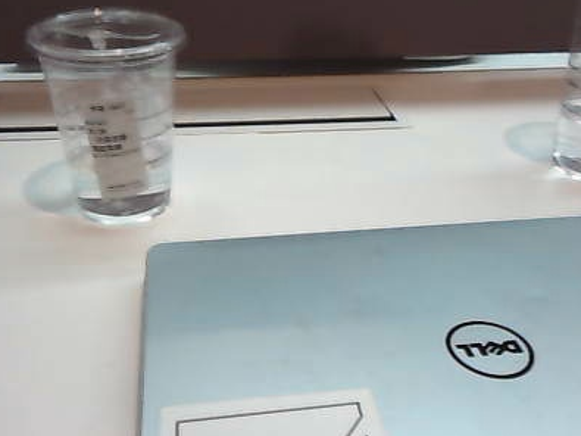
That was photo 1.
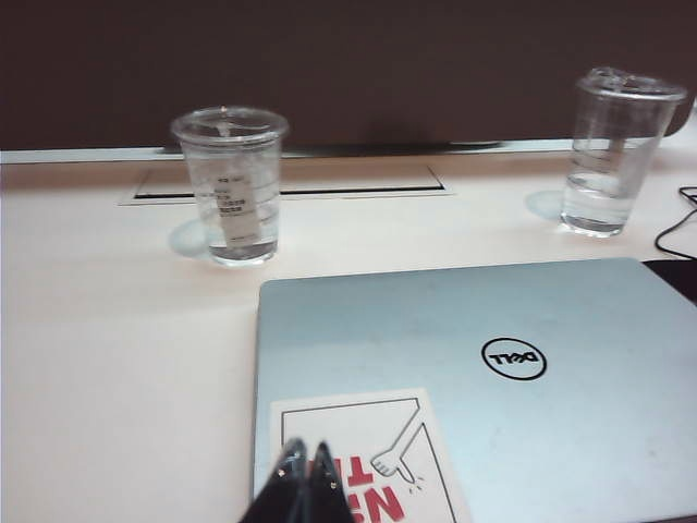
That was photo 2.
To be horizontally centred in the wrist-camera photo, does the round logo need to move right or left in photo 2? Left.
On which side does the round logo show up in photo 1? Right.
